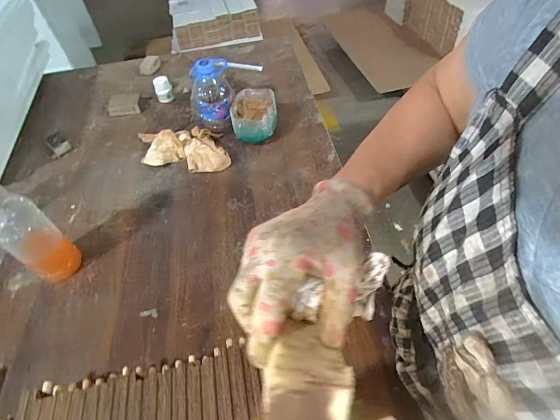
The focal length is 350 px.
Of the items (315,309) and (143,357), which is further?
(143,357)

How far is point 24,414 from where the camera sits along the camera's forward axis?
13.71 inches

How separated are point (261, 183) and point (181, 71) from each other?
0.441 meters

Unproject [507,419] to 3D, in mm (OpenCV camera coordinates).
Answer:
(126, 116, 192)

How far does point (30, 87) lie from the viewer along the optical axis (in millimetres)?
969

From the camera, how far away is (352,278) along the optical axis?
0.240m

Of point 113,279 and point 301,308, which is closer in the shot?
point 301,308

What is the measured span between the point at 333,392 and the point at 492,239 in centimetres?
12.8

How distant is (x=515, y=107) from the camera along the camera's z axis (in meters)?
0.212

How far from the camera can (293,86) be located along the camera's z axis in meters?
0.794

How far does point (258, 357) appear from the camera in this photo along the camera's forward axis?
22.8cm

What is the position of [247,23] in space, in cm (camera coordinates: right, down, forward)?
(-16.2, -93.1, 173.3)

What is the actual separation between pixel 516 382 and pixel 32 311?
55.5 cm

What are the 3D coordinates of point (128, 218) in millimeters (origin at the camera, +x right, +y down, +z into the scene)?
(-255, 14, 583)

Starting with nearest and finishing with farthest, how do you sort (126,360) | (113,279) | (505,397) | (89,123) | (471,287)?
(505,397), (471,287), (126,360), (113,279), (89,123)

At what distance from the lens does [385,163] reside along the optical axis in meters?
0.316

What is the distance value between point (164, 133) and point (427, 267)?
1.789ft

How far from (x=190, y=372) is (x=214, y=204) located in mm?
290

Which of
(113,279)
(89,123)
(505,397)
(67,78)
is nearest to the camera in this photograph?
(505,397)

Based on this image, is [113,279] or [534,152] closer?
[534,152]

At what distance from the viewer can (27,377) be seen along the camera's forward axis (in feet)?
1.393

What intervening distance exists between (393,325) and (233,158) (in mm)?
402

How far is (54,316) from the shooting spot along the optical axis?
1.562 feet
